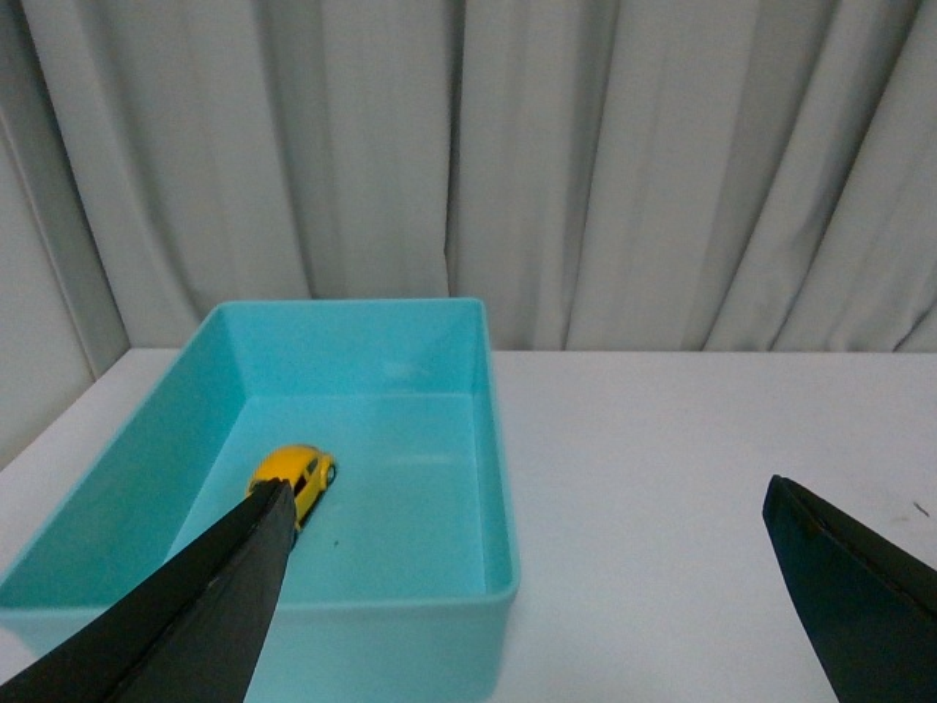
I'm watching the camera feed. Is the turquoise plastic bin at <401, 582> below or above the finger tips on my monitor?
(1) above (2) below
2
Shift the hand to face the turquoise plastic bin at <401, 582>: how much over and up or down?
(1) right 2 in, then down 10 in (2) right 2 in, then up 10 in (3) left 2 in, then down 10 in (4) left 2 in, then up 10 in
3
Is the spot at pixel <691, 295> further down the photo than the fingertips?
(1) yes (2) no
2
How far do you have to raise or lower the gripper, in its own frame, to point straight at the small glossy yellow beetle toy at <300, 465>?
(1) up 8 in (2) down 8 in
2
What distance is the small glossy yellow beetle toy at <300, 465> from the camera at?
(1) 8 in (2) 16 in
2
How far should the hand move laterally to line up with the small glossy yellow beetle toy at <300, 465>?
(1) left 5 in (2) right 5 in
1
